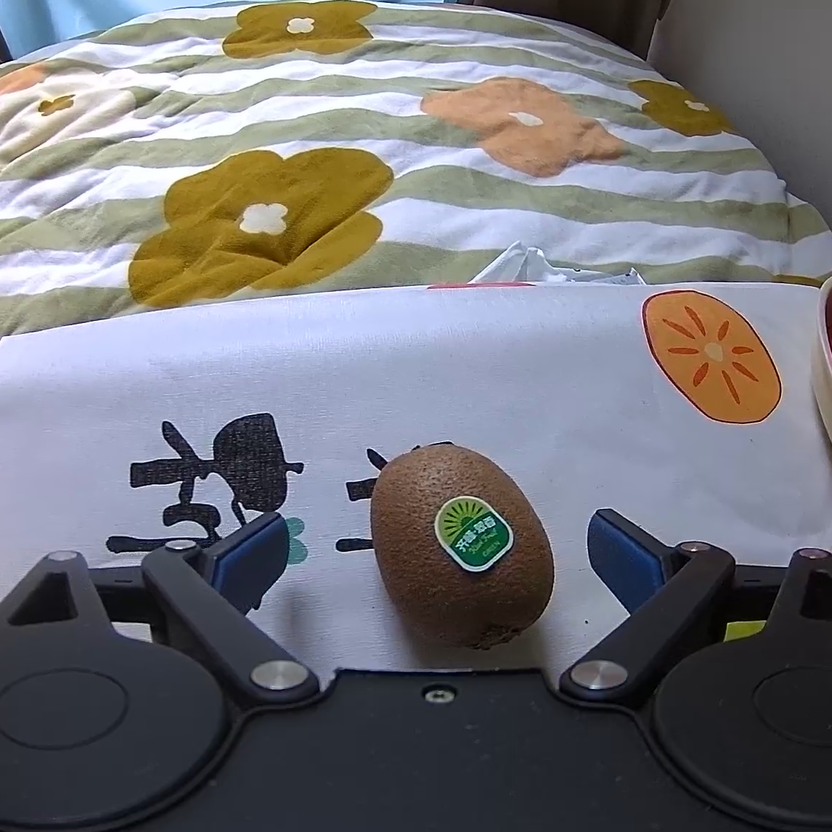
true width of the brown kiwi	5 cm.
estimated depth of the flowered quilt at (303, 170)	55 cm.
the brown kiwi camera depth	14 cm.
